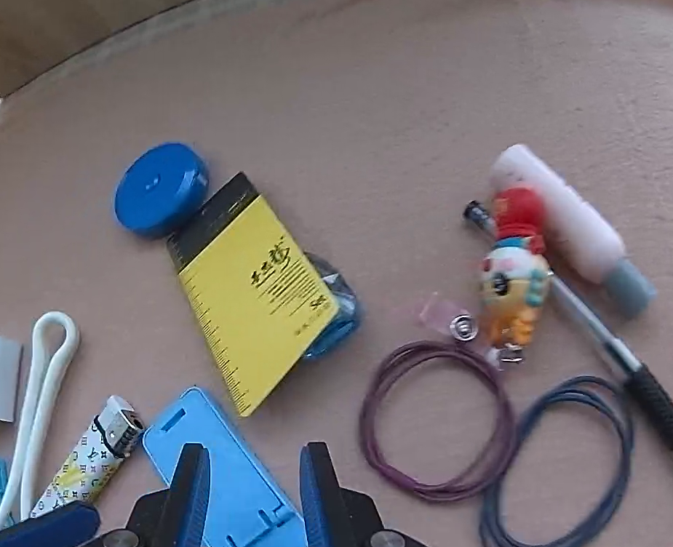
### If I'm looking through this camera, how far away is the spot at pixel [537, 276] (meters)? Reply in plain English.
The distance from the camera to the spot at pixel [537, 276] is 0.119 m.

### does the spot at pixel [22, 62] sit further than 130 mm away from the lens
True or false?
true

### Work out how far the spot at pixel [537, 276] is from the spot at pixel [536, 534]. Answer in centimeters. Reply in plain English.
The segment joining the spot at pixel [537, 276] and the spot at pixel [536, 534] has a length of 8.1 cm.

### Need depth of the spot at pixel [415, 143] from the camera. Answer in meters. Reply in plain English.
The z-distance from the camera to the spot at pixel [415, 143] is 0.180 m.

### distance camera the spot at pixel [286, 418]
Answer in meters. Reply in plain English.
Relative to the camera, the spot at pixel [286, 418] sits at a depth of 0.153 m.

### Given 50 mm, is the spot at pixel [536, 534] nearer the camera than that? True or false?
false

